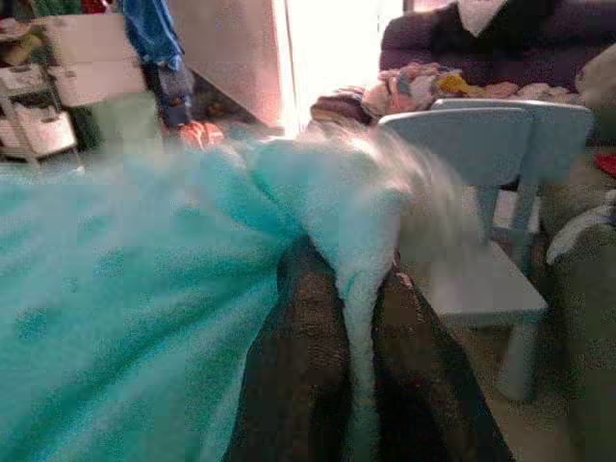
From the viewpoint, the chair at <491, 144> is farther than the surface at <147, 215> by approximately 0.846 meters.
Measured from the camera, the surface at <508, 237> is 1.141 meters away.
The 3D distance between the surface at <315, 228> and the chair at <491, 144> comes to 0.994 meters.
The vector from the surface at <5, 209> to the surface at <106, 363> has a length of 0.083 meters.
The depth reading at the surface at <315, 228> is 0.088 meters.
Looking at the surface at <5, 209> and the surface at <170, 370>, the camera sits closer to the surface at <170, 370>.
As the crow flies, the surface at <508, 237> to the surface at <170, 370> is 1.218 meters.
